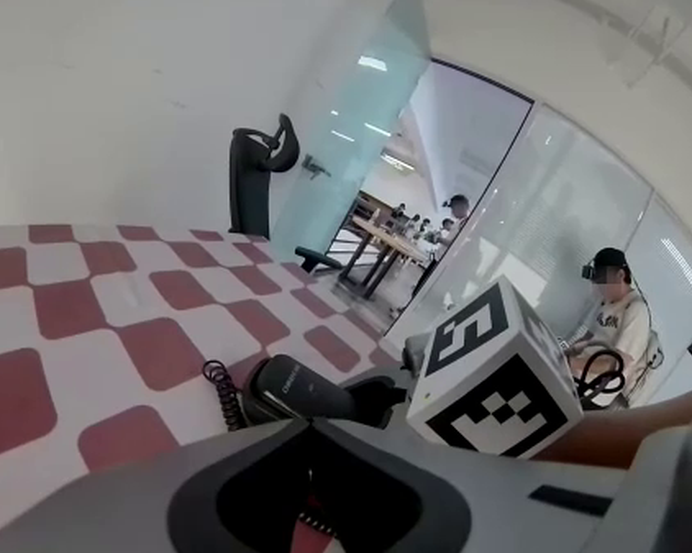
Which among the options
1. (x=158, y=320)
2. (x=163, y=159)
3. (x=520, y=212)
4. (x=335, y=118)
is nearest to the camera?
(x=158, y=320)

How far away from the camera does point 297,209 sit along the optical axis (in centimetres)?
151.8

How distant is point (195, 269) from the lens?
1.075ft

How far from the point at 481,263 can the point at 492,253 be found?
0.111 meters

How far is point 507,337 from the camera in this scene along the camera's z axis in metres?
0.094

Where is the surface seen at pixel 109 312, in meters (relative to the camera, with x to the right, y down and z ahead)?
(-0.233, 0.032, 0.178)

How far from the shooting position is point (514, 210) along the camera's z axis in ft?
5.489

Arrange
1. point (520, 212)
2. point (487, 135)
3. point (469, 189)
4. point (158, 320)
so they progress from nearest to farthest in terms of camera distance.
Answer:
point (158, 320) → point (520, 212) → point (487, 135) → point (469, 189)

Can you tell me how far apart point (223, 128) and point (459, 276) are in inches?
70.25

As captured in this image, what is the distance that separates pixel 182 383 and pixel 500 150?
250.3 cm

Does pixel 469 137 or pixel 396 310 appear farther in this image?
pixel 396 310

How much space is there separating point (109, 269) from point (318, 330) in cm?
30.2

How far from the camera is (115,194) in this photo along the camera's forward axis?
629 mm

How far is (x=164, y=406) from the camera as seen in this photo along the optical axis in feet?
0.480

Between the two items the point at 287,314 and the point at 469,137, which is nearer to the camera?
the point at 287,314

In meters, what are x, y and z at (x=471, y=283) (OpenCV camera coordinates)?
(0.957, 0.039, 1.834)

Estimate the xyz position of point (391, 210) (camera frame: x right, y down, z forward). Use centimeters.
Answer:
(55.3, -79.7, 300.8)

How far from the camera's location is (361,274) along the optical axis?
3.534m

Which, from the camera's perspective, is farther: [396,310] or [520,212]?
[396,310]

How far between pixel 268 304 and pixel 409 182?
9.548ft

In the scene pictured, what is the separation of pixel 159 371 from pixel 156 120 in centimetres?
90.6

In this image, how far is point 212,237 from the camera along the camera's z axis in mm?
455

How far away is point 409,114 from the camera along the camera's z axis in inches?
91.43
